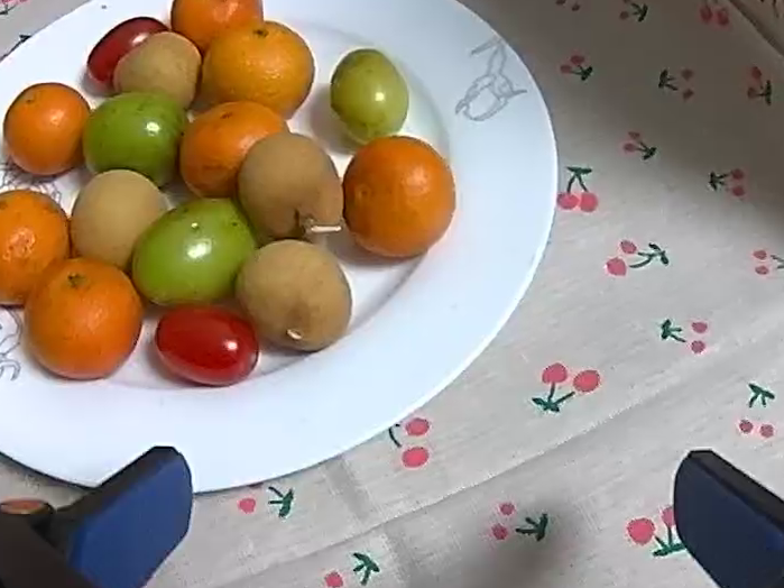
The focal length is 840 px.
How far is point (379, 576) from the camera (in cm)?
17.9
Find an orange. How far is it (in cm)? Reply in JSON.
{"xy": [16, 235], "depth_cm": 20.5}
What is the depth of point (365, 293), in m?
0.220
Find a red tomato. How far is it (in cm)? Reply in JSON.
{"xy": [140, 27], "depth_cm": 26.2}
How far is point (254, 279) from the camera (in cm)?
19.7
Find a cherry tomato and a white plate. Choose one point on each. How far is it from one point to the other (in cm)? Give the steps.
Cherry tomato: pixel (203, 347), depth ~ 19.6 cm
White plate: pixel (433, 311), depth ~ 20.8 cm
Offset in the image plane ~ 5.6 cm
Depth offset = 20.8 - 19.6 = 1.2 cm
Straight-line distance = sqrt(offset in the image plane**2 + depth offset**2) = sqrt(5.6**2 + 1.2**2) = 5.7 cm
